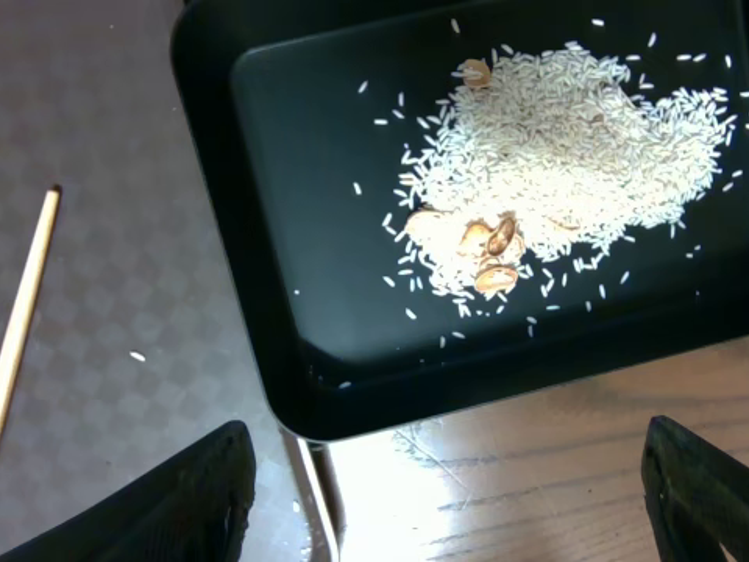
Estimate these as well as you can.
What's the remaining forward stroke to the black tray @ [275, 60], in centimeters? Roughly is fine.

It's 18 cm.

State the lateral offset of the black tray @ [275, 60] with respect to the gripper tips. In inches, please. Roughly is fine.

From here, 3 in left.

